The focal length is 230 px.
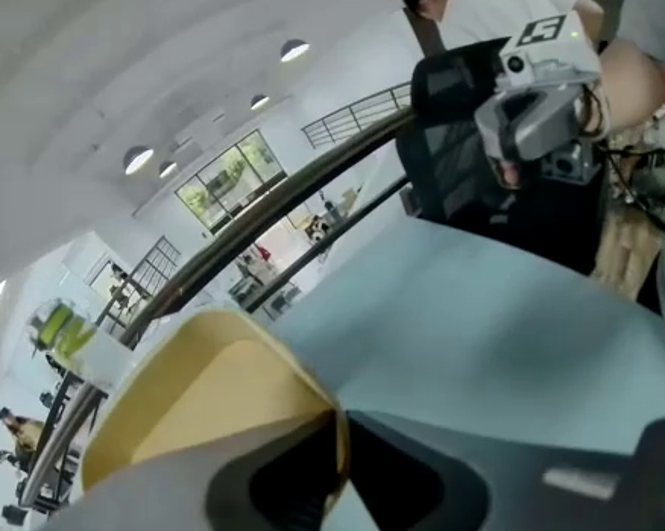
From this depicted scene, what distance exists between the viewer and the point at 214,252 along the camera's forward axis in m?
0.610

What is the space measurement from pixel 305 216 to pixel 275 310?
3.827 meters

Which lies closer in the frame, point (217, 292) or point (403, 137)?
point (403, 137)

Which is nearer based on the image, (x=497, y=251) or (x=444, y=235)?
(x=497, y=251)

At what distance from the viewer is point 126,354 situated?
0.785 ft

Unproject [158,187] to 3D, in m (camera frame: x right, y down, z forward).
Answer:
(-4.897, -2.370, 5.543)

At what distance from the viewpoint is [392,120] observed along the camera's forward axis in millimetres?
724

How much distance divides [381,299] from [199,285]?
515 mm

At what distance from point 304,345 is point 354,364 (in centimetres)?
17.5

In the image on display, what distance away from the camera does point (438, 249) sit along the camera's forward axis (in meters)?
0.571

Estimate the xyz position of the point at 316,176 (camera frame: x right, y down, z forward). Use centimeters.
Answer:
(-4.7, -27.1, 68.3)

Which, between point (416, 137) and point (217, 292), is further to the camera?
point (217, 292)

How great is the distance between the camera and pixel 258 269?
26.830 feet

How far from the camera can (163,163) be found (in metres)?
5.158

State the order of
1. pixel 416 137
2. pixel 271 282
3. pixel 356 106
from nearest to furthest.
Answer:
1. pixel 416 137
2. pixel 271 282
3. pixel 356 106

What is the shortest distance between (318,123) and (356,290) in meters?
7.571

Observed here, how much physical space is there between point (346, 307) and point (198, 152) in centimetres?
738.3

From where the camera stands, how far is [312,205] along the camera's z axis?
27.936 ft

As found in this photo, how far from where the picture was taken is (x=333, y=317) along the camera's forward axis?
0.575 meters

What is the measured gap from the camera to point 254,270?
815.7 cm

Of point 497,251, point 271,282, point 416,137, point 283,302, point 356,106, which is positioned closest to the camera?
point 497,251

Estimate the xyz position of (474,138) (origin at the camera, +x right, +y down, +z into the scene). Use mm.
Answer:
(343, -320, 485)

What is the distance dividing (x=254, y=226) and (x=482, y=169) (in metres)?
0.625
